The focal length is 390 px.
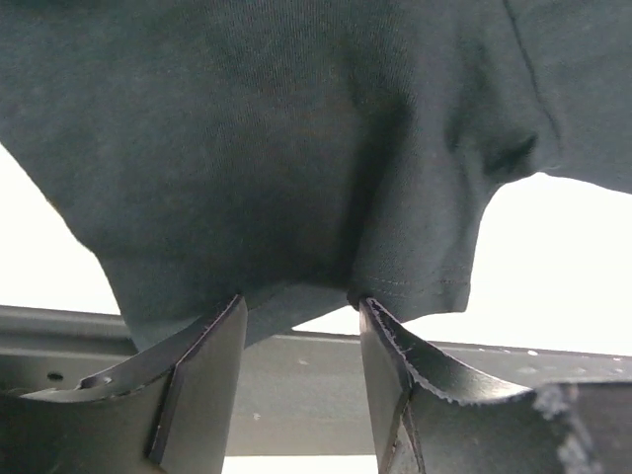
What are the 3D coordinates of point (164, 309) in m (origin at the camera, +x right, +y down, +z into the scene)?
(-0.059, 0.026, 0.143)

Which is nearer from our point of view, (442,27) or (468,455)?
(468,455)

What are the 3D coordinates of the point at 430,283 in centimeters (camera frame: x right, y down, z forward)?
(4.2, 1.7, 15.1)

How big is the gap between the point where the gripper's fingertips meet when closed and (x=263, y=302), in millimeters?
16

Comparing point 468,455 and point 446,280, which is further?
point 446,280

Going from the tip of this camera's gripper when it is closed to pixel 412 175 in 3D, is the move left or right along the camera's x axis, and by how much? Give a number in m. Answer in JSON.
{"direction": "right", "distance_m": 0.037}

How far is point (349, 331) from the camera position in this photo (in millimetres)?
181

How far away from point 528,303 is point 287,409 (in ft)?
0.451

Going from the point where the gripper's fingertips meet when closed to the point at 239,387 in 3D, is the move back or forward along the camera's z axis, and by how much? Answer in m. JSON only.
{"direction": "forward", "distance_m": 0.045}

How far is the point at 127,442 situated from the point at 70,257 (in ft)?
0.336

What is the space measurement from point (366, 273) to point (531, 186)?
0.071m

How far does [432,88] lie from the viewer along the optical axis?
0.369 ft

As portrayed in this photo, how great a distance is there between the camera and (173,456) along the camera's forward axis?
0.073 meters

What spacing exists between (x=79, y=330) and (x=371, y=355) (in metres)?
0.121

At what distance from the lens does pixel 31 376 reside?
0.525 ft

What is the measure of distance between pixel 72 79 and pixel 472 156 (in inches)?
4.76

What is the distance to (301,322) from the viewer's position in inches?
6.41

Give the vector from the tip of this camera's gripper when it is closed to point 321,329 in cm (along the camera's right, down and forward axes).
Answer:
(0.8, 1.6, 2.8)

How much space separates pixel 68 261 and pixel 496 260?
169 millimetres

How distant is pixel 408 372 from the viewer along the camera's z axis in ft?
0.249

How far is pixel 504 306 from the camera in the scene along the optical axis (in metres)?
0.187

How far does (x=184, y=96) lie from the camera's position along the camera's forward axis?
0.347ft

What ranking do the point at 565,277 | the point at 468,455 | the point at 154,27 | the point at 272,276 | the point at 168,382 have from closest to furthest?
the point at 468,455
the point at 168,382
the point at 154,27
the point at 272,276
the point at 565,277

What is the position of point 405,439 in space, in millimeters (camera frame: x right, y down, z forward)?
(15, 37, 70)

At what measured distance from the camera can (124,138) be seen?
0.110 meters

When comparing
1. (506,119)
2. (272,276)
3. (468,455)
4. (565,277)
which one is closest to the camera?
(468,455)

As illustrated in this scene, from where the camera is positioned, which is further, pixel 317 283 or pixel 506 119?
pixel 317 283
